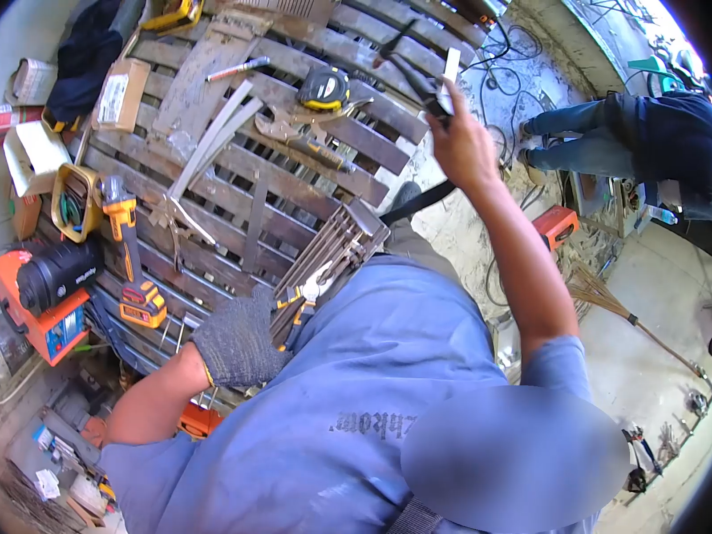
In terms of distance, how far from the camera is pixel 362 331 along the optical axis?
0.305m

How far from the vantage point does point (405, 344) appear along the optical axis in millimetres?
286

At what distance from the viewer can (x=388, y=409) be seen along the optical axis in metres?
0.232

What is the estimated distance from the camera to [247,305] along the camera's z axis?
0.312m

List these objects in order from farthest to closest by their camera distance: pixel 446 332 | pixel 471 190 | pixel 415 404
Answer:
pixel 471 190
pixel 446 332
pixel 415 404

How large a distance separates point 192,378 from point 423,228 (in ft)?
4.498

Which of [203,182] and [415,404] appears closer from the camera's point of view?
[415,404]

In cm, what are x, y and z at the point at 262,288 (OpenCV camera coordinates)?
(-12.2, 2.8, 34.4)

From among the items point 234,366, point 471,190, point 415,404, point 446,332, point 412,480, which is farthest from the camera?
point 471,190

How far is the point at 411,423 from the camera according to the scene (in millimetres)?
214

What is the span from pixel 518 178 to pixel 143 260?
1.835 m

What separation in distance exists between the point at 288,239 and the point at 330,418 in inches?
15.16

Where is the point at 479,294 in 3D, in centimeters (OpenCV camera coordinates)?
(79.3, 17.0, 163.0)

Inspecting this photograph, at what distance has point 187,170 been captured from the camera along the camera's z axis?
1.498 feet

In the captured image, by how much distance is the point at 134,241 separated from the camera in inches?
18.23

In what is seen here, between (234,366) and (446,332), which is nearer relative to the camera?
(234,366)

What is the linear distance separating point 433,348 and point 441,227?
1.297 meters

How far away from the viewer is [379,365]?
0.274m

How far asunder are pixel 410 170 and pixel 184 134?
3.739 feet

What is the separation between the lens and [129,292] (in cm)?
47.1

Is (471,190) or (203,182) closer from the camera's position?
(471,190)

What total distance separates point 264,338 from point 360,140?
38.9 centimetres

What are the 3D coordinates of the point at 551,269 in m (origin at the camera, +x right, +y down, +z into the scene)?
(0.264, 0.002, 0.301)
